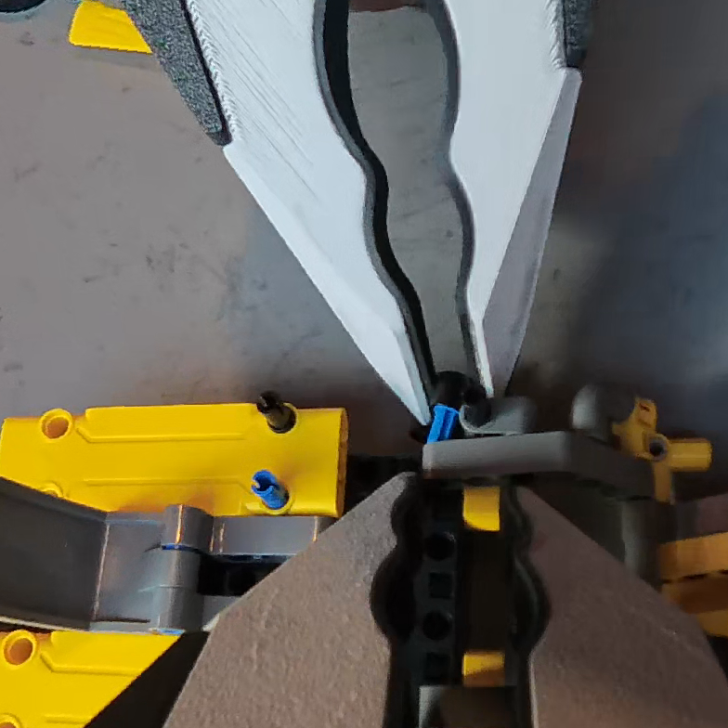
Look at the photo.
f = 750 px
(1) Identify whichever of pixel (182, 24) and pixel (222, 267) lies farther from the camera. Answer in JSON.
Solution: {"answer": "pixel (222, 267)"}
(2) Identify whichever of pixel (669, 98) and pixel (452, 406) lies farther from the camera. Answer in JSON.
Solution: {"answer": "pixel (669, 98)"}
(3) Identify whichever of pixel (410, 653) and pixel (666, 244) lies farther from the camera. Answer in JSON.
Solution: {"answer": "pixel (666, 244)"}
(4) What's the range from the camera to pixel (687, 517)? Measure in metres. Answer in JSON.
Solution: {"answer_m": 0.143}
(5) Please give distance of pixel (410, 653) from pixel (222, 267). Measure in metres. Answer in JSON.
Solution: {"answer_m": 0.125}
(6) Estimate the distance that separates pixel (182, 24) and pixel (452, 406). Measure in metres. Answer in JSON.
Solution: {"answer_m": 0.080}
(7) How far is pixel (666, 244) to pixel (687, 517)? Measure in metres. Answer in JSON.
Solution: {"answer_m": 0.080}
